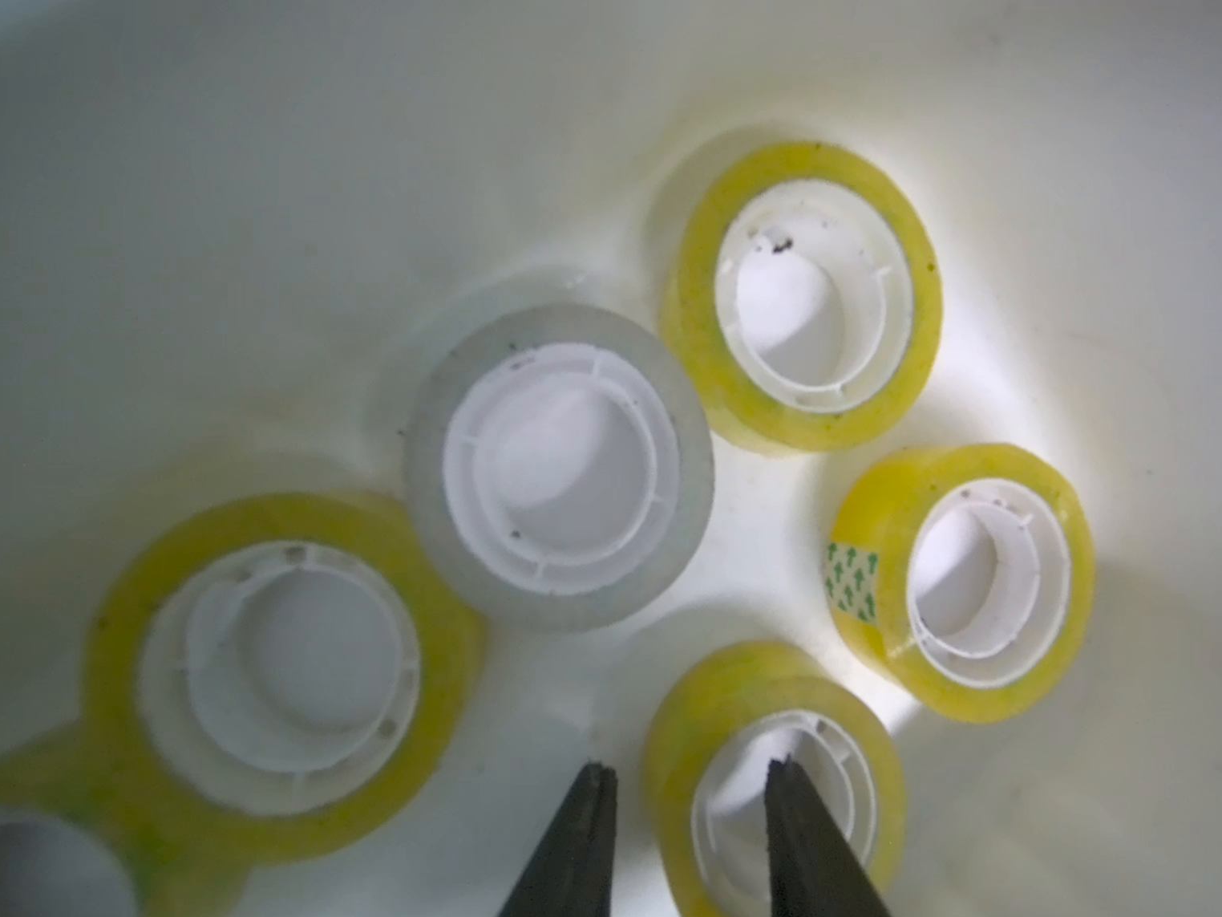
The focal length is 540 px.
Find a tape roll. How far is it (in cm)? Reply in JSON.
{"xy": [959, 563], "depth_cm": 11.7}
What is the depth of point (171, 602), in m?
0.07
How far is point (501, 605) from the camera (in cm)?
8.1
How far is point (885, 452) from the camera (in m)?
0.11
